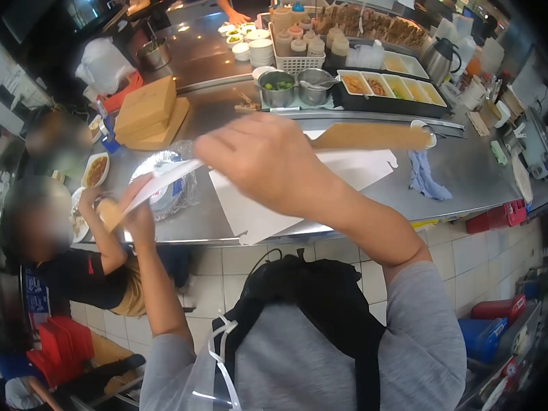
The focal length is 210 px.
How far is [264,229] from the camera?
51.8 centimetres

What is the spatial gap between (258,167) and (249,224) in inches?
15.38

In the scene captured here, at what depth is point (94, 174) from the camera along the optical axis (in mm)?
602

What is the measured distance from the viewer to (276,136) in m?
0.15

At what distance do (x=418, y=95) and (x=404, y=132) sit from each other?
0.23m

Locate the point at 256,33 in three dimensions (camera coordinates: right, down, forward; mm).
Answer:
(-59, -718, 658)

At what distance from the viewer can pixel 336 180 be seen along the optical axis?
18.0cm

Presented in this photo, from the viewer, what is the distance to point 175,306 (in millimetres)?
345

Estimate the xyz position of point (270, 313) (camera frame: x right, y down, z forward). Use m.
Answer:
(-0.004, 0.163, 0.289)

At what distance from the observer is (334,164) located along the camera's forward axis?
554 millimetres

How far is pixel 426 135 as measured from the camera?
0.53m

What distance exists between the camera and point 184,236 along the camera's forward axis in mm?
522

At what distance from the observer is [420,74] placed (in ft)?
2.24

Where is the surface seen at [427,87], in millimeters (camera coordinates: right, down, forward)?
(626, -467, 568)
